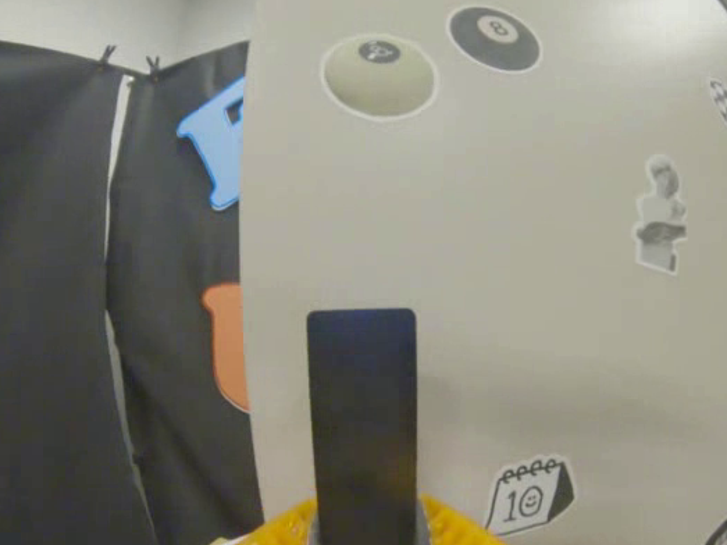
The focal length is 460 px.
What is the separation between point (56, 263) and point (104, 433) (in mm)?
484

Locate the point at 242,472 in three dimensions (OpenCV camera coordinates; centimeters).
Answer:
(-27.1, 49.5, 88.7)

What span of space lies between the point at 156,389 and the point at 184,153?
2.187ft

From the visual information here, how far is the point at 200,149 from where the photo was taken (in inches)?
40.56

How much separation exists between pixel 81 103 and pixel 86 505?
117.3cm

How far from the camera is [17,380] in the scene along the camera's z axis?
2.501 ft

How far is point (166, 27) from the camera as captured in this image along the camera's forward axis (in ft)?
5.713

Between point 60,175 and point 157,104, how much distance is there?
350 millimetres

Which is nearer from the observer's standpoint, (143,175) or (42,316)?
(42,316)

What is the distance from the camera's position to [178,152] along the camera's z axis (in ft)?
3.447

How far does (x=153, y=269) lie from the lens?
1.014 meters

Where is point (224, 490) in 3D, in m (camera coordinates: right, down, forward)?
(-0.327, 0.564, 0.903)

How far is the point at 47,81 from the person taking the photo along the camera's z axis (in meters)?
0.870

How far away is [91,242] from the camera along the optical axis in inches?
38.81

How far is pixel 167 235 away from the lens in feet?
3.344

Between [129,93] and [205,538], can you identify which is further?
[129,93]
